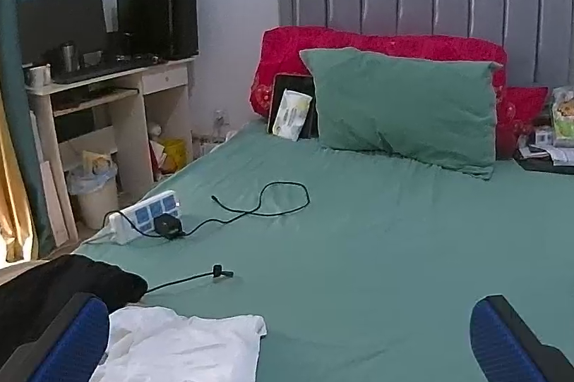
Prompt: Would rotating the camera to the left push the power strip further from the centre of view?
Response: No

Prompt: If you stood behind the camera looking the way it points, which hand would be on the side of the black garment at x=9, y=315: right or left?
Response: Left

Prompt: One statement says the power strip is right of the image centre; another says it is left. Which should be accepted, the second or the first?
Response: The second

